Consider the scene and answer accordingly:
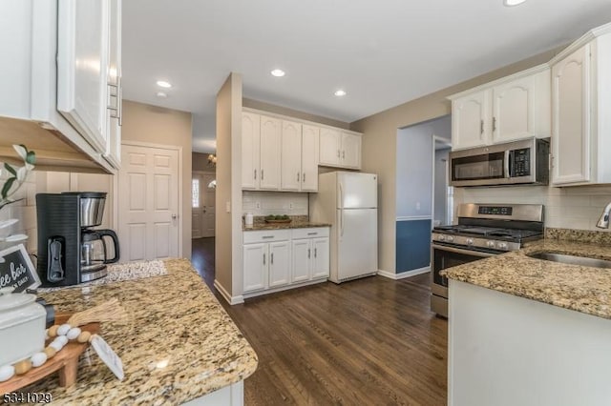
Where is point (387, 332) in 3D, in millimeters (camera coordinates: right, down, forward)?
(753, 1194, 2455)

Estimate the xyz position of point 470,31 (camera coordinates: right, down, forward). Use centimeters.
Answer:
(140, -145, 226)

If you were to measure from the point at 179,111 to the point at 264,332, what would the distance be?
364 cm

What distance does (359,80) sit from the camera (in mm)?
3201

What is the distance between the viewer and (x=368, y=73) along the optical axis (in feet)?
9.93

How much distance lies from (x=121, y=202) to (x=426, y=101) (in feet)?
14.9

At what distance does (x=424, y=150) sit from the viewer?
445 centimetres

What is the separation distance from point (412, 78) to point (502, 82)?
0.89 m

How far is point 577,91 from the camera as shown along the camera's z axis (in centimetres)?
202

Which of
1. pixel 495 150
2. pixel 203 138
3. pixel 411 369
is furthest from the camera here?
pixel 203 138

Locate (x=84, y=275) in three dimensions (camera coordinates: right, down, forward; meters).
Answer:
(-0.95, 0.32, 1.15)

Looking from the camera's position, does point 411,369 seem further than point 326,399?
Yes

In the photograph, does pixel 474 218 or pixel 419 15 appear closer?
pixel 419 15

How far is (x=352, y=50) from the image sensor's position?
257cm

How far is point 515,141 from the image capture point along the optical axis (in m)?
2.49

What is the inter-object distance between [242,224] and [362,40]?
2.28m

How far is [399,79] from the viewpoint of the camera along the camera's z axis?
316 cm

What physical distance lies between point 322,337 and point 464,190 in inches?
91.2

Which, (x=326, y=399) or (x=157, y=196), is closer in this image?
(x=326, y=399)

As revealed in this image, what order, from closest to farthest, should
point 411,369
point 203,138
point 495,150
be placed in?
point 411,369, point 495,150, point 203,138

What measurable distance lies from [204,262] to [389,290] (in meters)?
3.59

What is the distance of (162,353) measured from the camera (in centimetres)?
61

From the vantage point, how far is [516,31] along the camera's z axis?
2.26 meters
